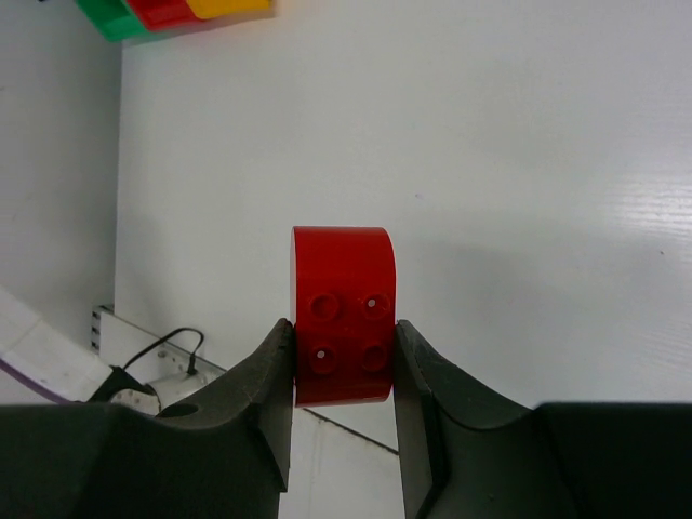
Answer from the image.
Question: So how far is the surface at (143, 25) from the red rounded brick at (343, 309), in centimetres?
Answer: It comes to 65.3 cm.

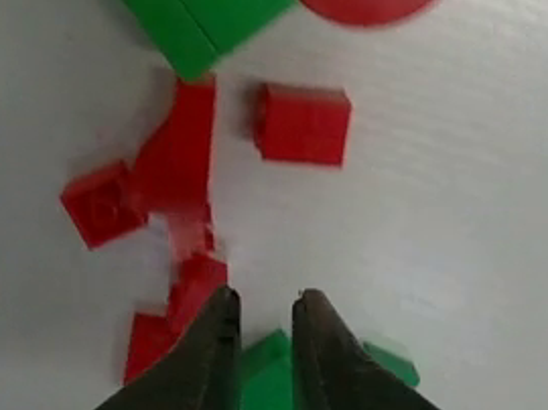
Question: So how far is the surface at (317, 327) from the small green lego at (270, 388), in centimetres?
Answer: It comes to 9.9 cm.

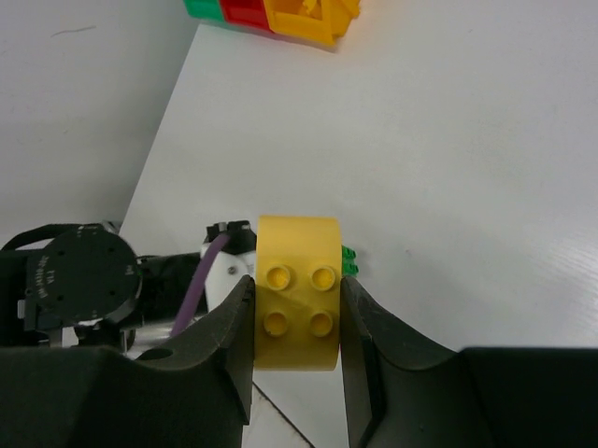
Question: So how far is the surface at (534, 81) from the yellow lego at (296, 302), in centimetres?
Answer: It comes to 35.9 cm.

